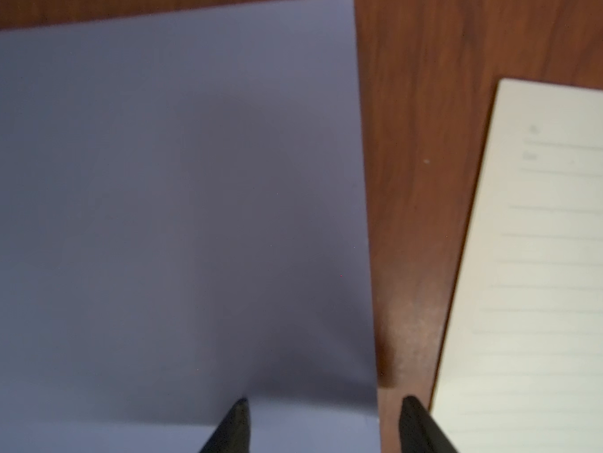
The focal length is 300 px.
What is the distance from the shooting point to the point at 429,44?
7.3 centimetres

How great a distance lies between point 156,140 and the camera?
80 millimetres

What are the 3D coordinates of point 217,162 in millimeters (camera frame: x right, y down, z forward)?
(-22, -15, 81)

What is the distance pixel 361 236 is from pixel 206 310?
5.0cm

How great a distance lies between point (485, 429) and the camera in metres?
0.103

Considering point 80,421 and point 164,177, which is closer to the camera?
point 164,177

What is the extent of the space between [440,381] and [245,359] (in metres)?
0.067

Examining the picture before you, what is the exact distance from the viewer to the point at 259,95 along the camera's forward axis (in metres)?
0.077

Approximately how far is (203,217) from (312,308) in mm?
40

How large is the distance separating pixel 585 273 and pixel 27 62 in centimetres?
16.2

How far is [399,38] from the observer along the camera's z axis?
73mm

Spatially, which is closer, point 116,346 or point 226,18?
point 226,18

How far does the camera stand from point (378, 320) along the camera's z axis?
9.3cm

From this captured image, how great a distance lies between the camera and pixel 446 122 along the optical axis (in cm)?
7.7

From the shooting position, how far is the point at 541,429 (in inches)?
4.06

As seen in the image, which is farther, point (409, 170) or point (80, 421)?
point (80, 421)

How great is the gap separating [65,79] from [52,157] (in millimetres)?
18

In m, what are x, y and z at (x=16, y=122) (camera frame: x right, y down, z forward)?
(-0.068, -0.023, 0.080)

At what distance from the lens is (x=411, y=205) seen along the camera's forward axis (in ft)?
0.273

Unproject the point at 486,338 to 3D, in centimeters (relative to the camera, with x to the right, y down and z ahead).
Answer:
(6.2, 3.5, 9.4)

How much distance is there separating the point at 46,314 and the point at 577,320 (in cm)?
16.7
